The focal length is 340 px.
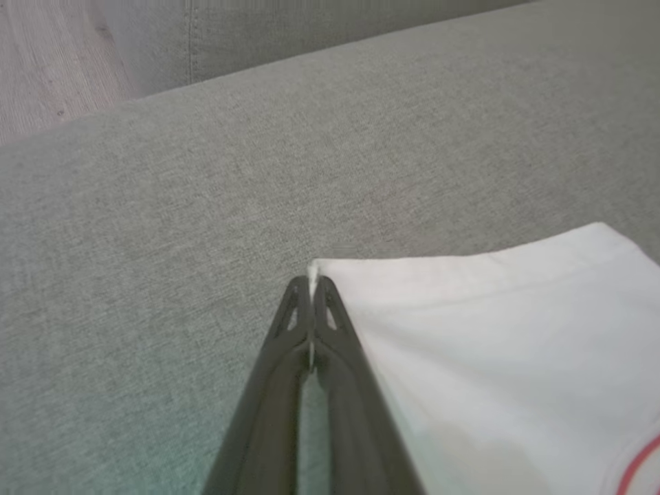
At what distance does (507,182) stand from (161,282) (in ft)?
0.514

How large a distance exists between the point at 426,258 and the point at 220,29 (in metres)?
0.241

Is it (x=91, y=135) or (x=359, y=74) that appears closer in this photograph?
(x=91, y=135)

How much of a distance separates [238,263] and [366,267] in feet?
0.164

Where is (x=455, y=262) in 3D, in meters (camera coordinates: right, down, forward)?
(0.051, 0.006, 0.140)

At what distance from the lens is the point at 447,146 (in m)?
0.165

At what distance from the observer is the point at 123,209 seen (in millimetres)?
131

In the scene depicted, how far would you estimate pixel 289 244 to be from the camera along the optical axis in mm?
133

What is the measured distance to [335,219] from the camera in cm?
14.0

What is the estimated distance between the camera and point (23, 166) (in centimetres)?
14.0

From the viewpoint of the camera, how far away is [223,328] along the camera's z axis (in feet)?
0.386

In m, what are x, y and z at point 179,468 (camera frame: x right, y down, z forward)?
(-0.048, 0.071, 0.100)

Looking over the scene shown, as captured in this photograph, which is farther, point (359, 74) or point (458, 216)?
point (359, 74)

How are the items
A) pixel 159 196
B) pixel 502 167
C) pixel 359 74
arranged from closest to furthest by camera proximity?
pixel 159 196 < pixel 502 167 < pixel 359 74

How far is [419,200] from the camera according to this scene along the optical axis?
150 mm

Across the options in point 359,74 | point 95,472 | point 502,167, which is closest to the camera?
point 95,472

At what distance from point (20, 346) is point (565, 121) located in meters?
0.265

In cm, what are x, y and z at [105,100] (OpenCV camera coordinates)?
(-39.4, -25.9, 56.7)

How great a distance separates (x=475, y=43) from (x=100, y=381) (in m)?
0.259

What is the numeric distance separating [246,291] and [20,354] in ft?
0.264

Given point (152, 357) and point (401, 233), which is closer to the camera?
point (152, 357)

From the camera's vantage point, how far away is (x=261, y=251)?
13.1 cm

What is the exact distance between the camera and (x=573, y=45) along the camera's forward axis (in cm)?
21.9
